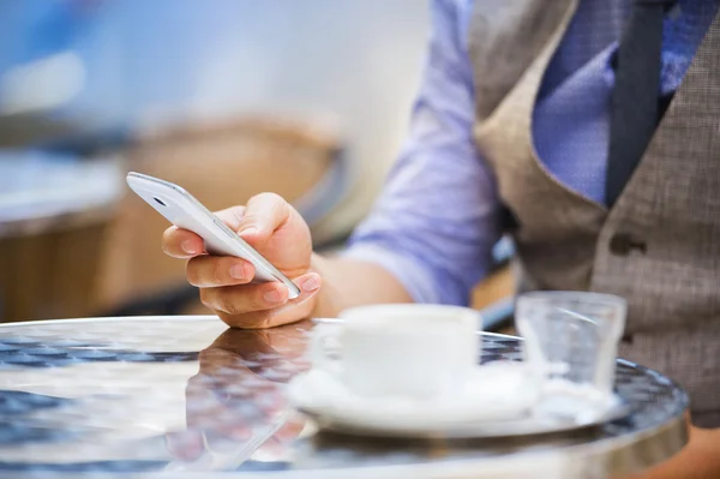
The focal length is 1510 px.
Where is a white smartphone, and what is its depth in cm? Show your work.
Position in the image: (204, 226)
Opposite edges: (129, 173), (299, 293)
Span in the image = sqrt((299 - 129)**2 + (293 - 173)**2) = 208 px
Real span ~ 14.5 cm
Depth = focal length * real span / span in the image = 1510 * 14.5 / 208 = 105.3 cm
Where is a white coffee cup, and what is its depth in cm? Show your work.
Position in the image: (401, 349)
Opposite edges: (311, 353), (478, 347)
Span in the image = sqrt((478 - 311)**2 + (353 - 347)**2) = 167 px
Real span ~ 9.3 cm
Depth = focal length * real span / span in the image = 1510 * 9.3 / 167 = 84.1 cm
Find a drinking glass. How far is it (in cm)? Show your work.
Position in the image: (573, 335)
Opposite edges: (516, 307), (615, 358)
Span in the image = sqrt((615 - 516)**2 + (358 - 307)**2) = 111 px
Real span ~ 6.6 cm
Depth = focal length * real span / span in the image = 1510 * 6.6 / 111 = 89.8 cm
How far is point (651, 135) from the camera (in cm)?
135.0
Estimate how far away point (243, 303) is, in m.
1.15
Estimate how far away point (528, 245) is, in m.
1.52
